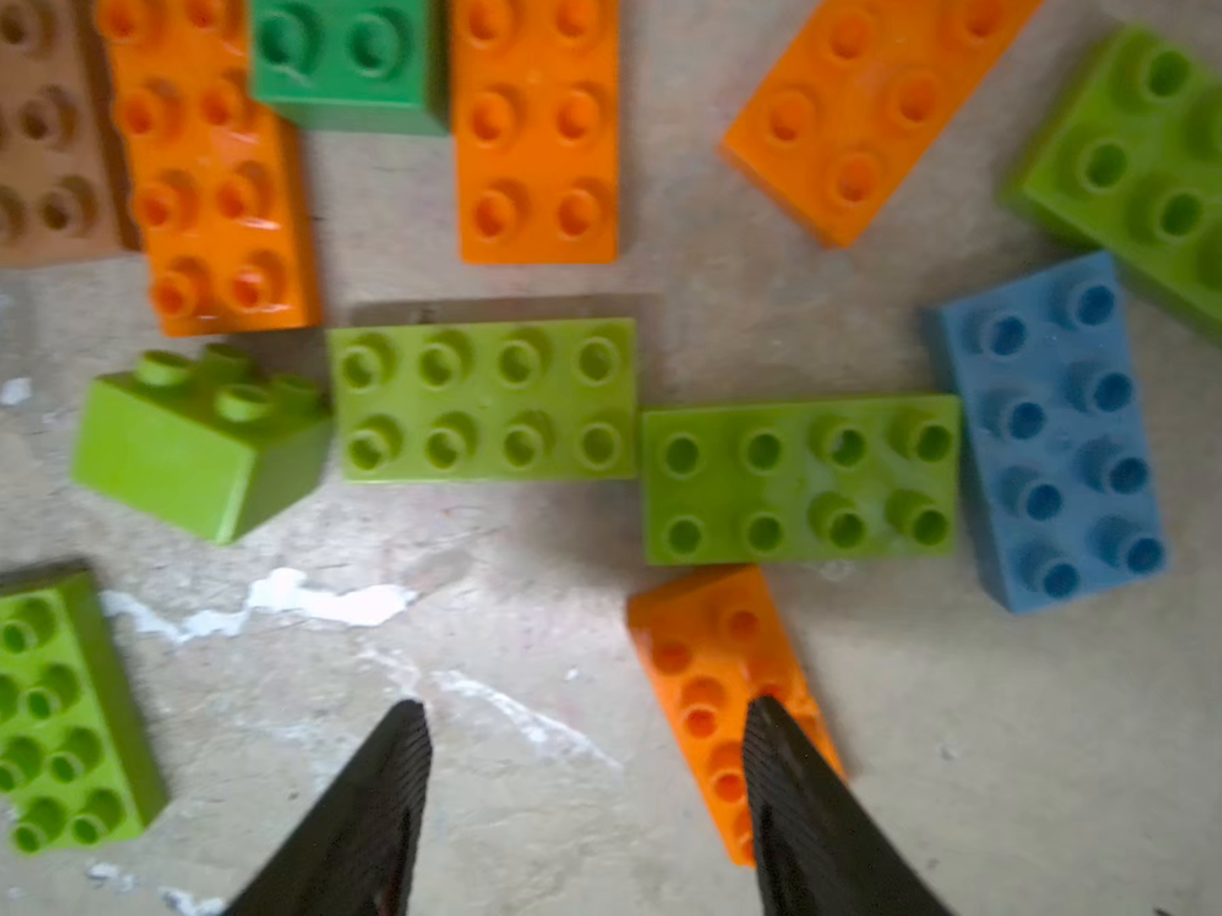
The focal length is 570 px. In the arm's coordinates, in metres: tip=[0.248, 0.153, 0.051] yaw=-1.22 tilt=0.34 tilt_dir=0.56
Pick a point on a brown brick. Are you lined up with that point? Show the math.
Brown brick: pixel (6, 78)
Going straight down, the gripper lands at: (597, 610)
Error right in the picture ≈ -0.120 m
Error up in the picture ≈ 0.108 m
Picture right, in the arm's axes = (cos(yaw), sin(yaw)) = (cos(-1.22), sin(-1.22)) = (0.344, -0.939)
Picture up, in the arm's axes = (-sin(yaw), cos(yaw)) = (0.939, 0.344)
Move = error right × picture right + error up × picture up = -0.120 × (0.344, -0.939) + 0.108 × (0.939, 0.344) = (0.060, 0.150) m
Goal = tip + move = (0.248, 0.153) + (0.060, 0.150) = (0.308, 0.303) m
Distance to move = √(0.060² + 0.150²) = 0.162 m
Lined up (within 0.02 m)? 0.162 ≥ 0.02, so no
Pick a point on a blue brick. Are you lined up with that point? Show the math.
Blue brick: pixel (1050, 437)
Going straight down, the gripper lands at: (597, 610)
Error right in the picture ≈ 0.090 m
Error up in the picture ≈ 0.043 m
Picture right, in the arm's axes = (cos(yaw), sin(yaw)) = (cos(-1.22), sin(-1.22)) = (0.344, -0.939)
Picture up, in the arm's axes = (-sin(yaw), cos(yaw)) = (0.939, 0.344)
Move = error right × picture right + error up × picture up = 0.090 × (0.344, -0.939) + 0.043 × (0.939, 0.344) = (0.071, -0.070) m
Goal = tip + move = (0.248, 0.153) + (0.071, -0.070) = (0.319, 0.083) m
Distance to move = √(0.071² + (-0.070)²) = 0.100 m
Lined up (within 0.02 m)? 0.100 ≥ 0.02, so no
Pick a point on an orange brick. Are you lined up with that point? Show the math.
Orange brick: pixel (711, 665)
Going straight down, the gripper lands at: (597, 610)
Error right in the picture ≈ 0.025 m
Error up in the picture ≈ -0.006 m
Picture right, in the arm's axes = (cos(yaw), sin(yaw)) = (cos(-1.22), sin(-1.22)) = (0.344, -0.939)
Picture up, in the arm's axes = (-sin(yaw), cos(yaw)) = (0.939, 0.344)
Move = error right × picture right + error up × picture up = 0.025 × (0.344, -0.939) + (-0.006) × (0.939, 0.344) = (0.003, -0.026) m
Goal = tip + move = (0.248, 0.153) + (0.003, -0.026) = (0.251, 0.127) m
Distance to move = √(0.003² + (-0.026)²) = 0.026 m
Lined up (within 0.02 m)? 0.026 ≥ 0.02, so no
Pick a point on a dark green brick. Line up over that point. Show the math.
Dark green brick: pixel (344, 8)
Going straight down, the gripper lands at: (597, 610)
Error right in the picture ≈ -0.045 m
Error up in the picture ≈ 0.113 m
Picture right, in the arm's axes = (cos(yaw), sin(yaw)) = (cos(-1.22), sin(-1.22)) = (0.344, -0.939)
Picture up, in the arm's axes = (-sin(yaw), cos(yaw)) = (0.939, 0.344)
Move = error right × picture right + error up × picture up = -0.045 × (0.344, -0.939) + 0.113 × (0.939, 0.344) = (0.091, 0.081) m
Goal = tip + move = (0.248, 0.153) + (0.091, 0.081) = (0.339, 0.234) m
Distance to move = √(0.091² + 0.081²) = 0.122 m
Already lined up (within 0.02 m)? 0.122 ≥ 0.02, so no
